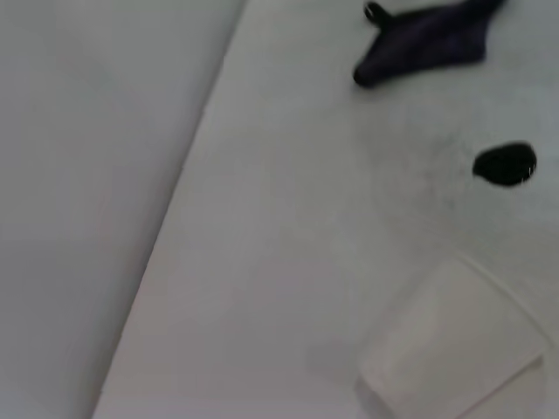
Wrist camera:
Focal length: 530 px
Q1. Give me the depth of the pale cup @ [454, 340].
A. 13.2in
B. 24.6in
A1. A. 13.2in

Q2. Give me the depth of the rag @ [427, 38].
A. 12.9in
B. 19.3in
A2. B. 19.3in

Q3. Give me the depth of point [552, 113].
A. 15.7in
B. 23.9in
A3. A. 15.7in

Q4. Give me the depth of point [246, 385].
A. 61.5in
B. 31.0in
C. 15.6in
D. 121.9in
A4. C. 15.6in

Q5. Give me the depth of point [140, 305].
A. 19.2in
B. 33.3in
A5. A. 19.2in

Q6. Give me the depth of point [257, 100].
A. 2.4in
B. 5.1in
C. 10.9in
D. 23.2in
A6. D. 23.2in

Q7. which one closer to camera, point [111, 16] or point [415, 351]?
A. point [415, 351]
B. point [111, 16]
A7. A. point [415, 351]

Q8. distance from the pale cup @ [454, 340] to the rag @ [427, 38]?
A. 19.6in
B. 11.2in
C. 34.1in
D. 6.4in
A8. B. 11.2in

